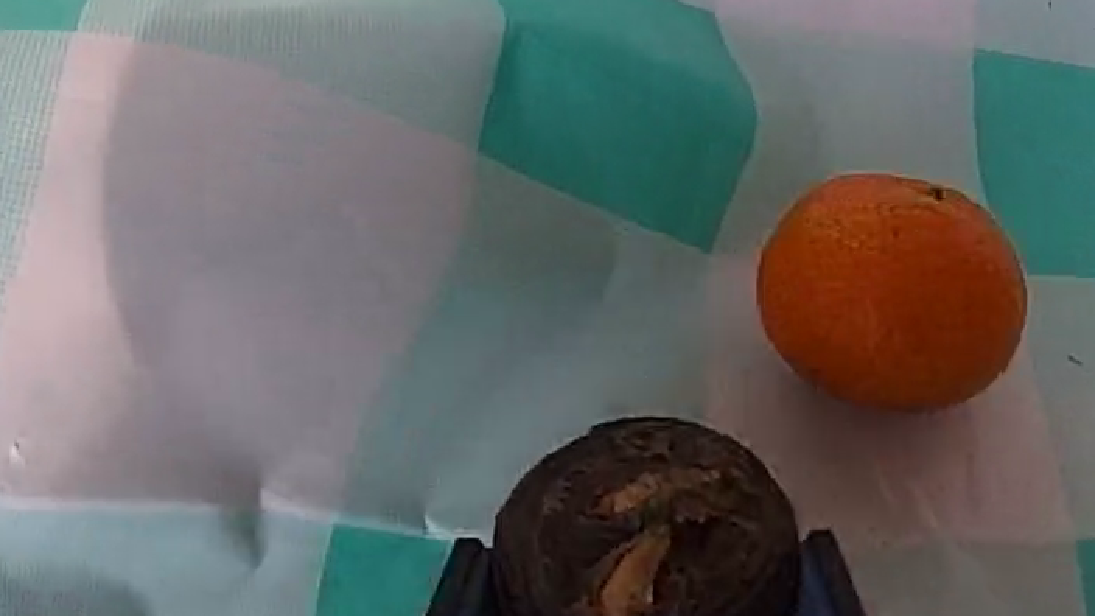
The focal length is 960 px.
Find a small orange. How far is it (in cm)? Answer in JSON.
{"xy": [892, 293], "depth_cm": 13.7}
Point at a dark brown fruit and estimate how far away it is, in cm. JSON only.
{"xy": [647, 577], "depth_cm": 10.9}
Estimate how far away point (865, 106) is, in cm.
17.9
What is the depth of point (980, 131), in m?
0.182
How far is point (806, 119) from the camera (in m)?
0.173
